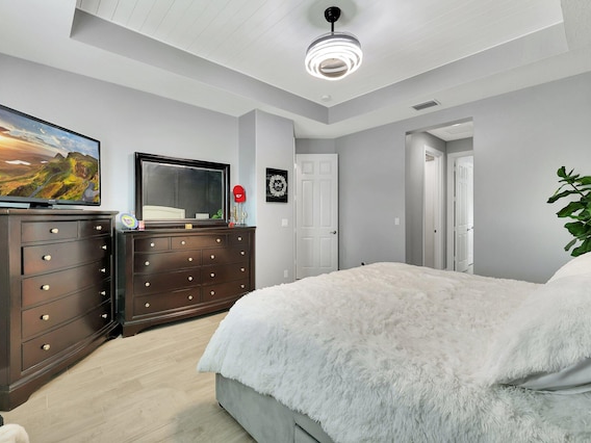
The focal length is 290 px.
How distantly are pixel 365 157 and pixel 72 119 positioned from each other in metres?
3.85

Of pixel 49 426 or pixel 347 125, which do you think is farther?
pixel 347 125

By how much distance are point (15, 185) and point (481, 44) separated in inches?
164

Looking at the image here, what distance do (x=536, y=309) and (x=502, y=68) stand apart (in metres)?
2.89

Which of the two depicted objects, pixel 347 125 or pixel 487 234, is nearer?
pixel 487 234

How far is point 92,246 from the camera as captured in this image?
2.43 metres

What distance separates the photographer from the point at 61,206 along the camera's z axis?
2756mm

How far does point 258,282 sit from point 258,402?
2.61m

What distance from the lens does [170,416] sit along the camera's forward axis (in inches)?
66.0

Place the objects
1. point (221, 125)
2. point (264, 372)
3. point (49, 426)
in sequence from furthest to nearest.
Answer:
point (221, 125) → point (49, 426) → point (264, 372)

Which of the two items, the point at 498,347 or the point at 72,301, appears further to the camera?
the point at 72,301

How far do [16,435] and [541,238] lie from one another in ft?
13.6

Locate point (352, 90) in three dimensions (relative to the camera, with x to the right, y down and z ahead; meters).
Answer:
(0.74, -1.71, 3.83)

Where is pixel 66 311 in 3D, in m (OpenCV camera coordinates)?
(-1.71, 0.67, 2.15)

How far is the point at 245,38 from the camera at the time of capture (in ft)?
8.94

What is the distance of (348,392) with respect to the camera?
978 mm

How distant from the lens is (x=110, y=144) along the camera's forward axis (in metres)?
3.09

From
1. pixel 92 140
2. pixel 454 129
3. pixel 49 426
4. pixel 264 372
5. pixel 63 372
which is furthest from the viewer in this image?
pixel 454 129

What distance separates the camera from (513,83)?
10.2 feet

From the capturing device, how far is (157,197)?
11.0ft

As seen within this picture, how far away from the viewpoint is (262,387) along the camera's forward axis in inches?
49.3

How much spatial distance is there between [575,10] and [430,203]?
3.49 m

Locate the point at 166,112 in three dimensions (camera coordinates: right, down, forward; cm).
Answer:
(-155, -131, 349)
